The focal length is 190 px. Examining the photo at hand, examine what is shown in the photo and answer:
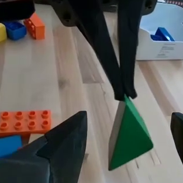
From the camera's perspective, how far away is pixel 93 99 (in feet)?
1.067

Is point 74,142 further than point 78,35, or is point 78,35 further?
point 78,35

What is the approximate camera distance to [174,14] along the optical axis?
0.494 metres

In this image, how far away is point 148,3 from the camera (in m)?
0.132

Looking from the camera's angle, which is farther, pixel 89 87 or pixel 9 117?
pixel 89 87

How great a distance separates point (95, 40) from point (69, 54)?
0.292 metres

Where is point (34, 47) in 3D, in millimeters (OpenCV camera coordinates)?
(-111, -87, 390)

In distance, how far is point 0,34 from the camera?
1.222 feet

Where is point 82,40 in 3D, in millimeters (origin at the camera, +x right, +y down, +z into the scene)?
(-20, -116, 437)

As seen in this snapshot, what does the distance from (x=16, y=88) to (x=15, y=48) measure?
0.104 metres

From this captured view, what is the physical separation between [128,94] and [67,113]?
7.78 inches

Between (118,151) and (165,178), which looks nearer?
(118,151)

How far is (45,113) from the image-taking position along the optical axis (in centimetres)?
26.9

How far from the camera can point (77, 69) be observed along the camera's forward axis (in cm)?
36.8

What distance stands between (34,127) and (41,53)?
18.1cm

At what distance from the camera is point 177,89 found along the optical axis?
381mm

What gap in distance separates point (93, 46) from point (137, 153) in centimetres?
6.6

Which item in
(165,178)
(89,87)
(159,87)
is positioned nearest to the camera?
(165,178)

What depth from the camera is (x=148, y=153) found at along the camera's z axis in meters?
0.273

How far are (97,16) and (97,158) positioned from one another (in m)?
0.200

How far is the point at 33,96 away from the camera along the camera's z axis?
31.0 centimetres

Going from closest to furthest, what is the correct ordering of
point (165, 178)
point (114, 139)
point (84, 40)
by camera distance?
point (114, 139), point (165, 178), point (84, 40)

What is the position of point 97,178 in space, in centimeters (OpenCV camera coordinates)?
(0.8, 10.9, 24.1)
